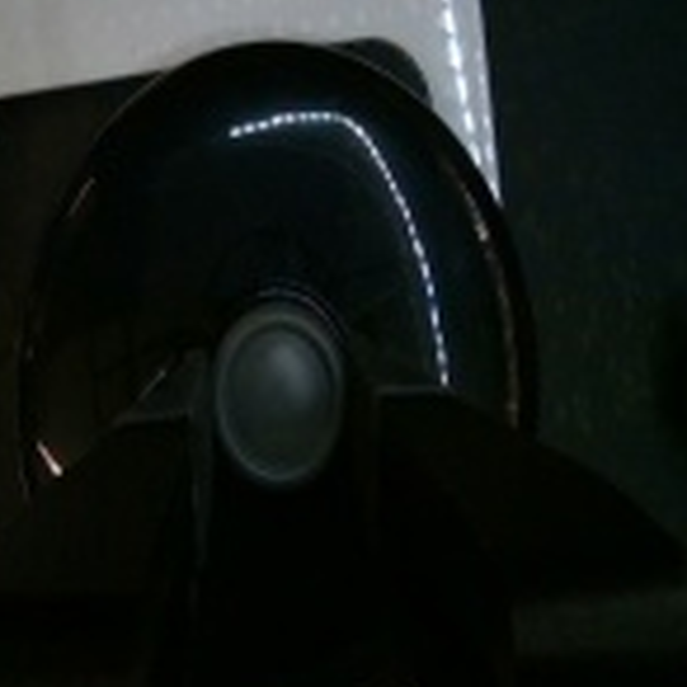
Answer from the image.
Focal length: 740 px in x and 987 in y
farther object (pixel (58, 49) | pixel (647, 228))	pixel (647, 228)
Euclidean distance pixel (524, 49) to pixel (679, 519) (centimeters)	10.6
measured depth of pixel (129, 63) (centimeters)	16.6
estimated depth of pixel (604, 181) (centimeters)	21.4
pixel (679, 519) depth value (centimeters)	21.7
